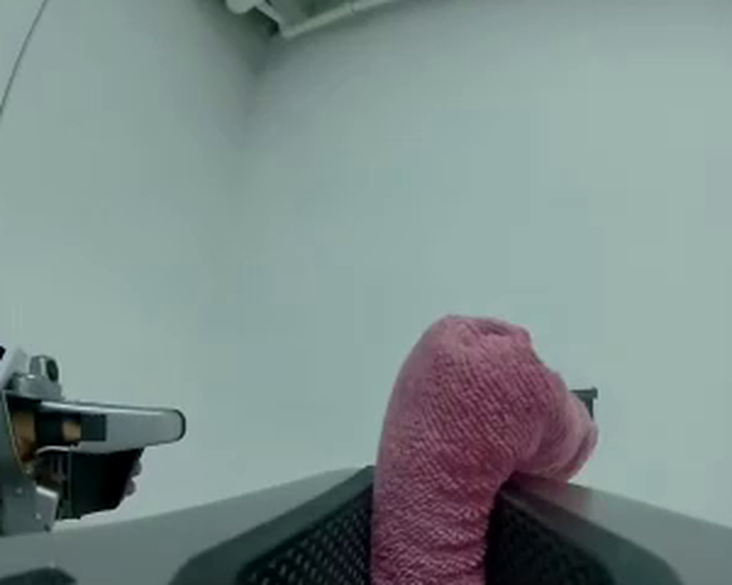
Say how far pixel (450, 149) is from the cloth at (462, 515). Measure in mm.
approx. 1017 millimeters
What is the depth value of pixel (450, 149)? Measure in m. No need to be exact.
approx. 0.97 meters
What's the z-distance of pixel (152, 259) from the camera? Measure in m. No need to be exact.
approx. 1.07 meters
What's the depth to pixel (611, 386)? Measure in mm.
approx. 653 millimeters
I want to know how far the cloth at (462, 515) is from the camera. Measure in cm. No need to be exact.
approx. 8 centimeters
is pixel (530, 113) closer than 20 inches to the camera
no
